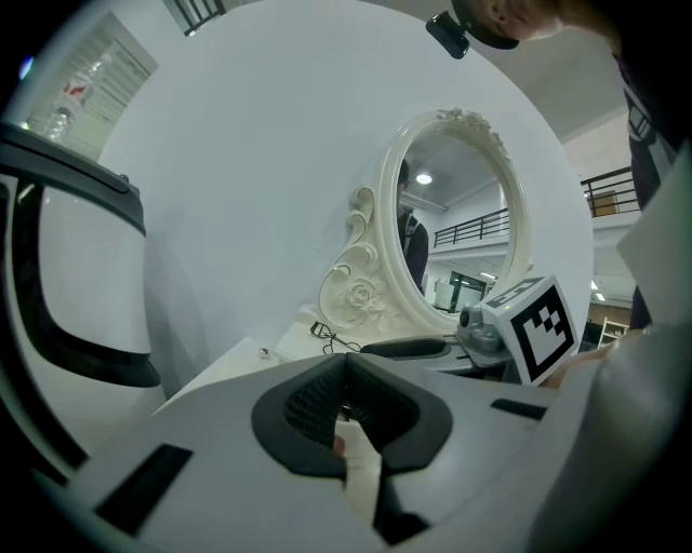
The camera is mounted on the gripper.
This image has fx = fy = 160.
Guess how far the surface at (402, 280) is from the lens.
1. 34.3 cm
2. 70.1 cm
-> 1
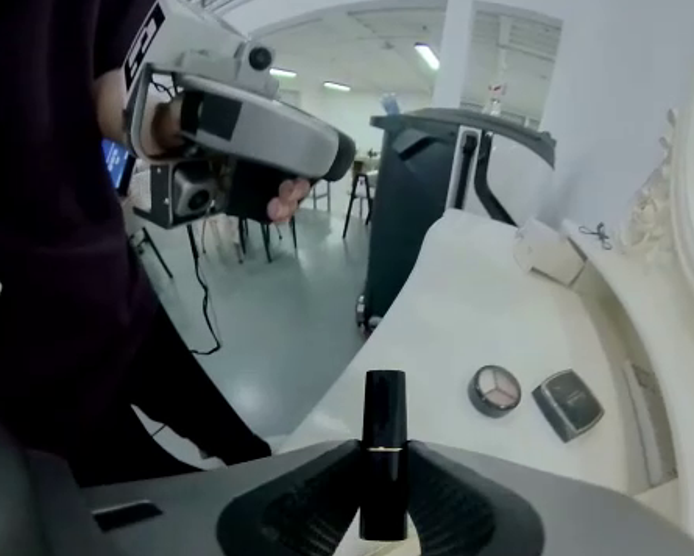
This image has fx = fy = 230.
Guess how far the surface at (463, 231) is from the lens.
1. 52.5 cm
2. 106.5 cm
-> 1
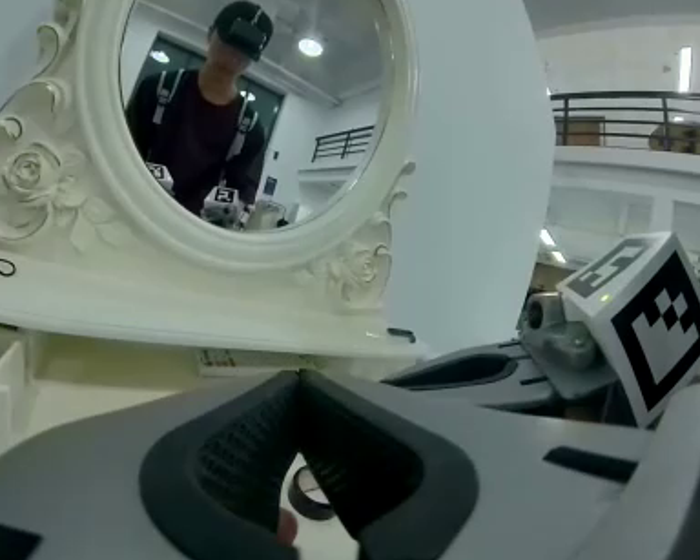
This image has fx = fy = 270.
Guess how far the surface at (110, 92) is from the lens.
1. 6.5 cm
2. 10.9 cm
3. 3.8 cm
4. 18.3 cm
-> 4
